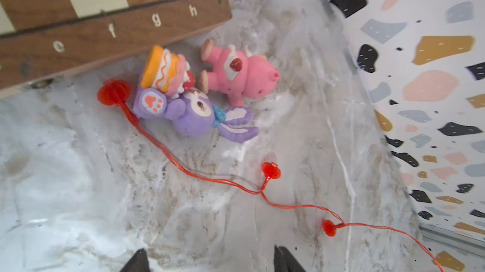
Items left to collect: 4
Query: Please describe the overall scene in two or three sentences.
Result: Small colourful toy figures, including a pink one and a purple one, lie on a pale, glossy surface beside a brown wooden object. A thin red cord with red knob-like parts runs across the surface. A terrazzo-style pattern of multicoloured patches is visible on the right.
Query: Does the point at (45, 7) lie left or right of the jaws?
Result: Looks like left.
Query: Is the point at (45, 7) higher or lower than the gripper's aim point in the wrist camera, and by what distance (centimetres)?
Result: Around 9.4 cm up, I think.
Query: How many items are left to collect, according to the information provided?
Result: 4 items
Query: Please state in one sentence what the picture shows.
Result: The picture shows a few small toy figures and a red cord on a pale surface, with a wooden object at the upper left and a patterned surface at the right.
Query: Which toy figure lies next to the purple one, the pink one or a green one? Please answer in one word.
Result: Pink
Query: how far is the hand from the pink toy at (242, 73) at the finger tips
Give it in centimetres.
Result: I'd put it at 11.8 cm.
